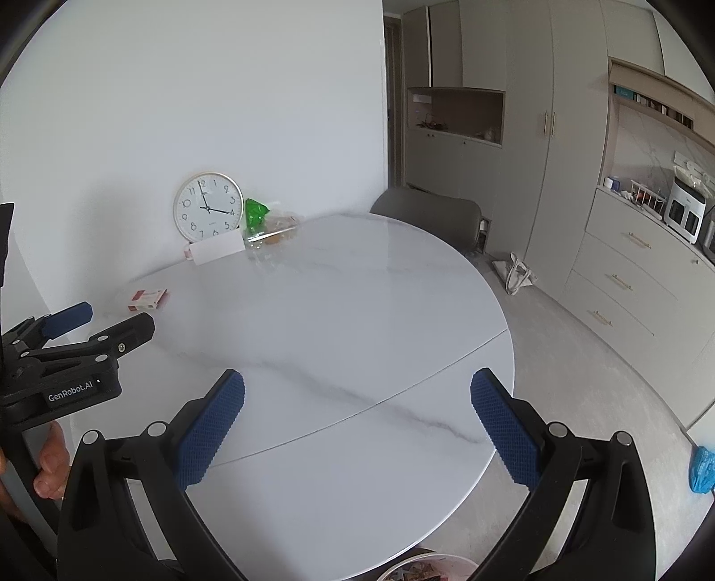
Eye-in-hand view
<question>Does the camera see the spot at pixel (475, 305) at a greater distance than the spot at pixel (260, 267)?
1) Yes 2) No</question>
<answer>2</answer>
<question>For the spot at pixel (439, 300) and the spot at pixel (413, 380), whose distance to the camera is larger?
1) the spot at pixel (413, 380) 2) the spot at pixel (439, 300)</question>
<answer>2</answer>
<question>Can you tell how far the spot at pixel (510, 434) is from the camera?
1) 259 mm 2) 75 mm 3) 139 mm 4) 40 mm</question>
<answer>2</answer>
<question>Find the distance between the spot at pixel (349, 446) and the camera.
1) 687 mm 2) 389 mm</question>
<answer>2</answer>
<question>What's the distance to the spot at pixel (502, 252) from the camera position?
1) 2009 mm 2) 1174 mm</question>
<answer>1</answer>
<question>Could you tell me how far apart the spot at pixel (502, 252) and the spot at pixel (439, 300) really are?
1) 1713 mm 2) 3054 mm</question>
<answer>1</answer>
